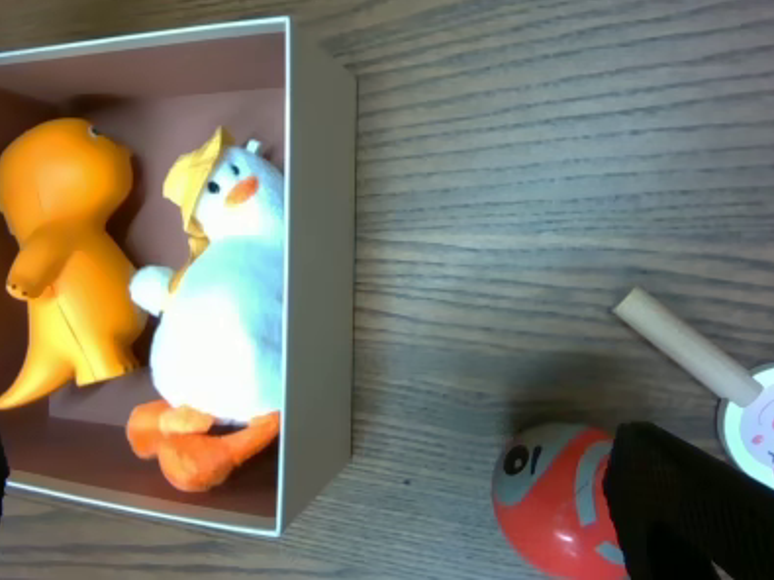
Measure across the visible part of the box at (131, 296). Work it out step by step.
Physical size ≈ 19.5 cm
Edges: (127, 511), (138, 33)
Size in the image = √((138 - 127)² + (511 - 33)²) = 478 px
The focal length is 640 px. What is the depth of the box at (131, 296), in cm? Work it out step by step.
Distance = focal length · physical size / size in the image = 640 · 19.5 / 478 = 26.1 cm
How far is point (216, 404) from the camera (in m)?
0.265
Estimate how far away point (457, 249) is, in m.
0.298
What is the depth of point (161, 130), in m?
0.359
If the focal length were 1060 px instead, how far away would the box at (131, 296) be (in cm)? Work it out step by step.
Distance = focal length · physical size / size in the image = 1060 · 19.5 / 478 = 43.2 cm
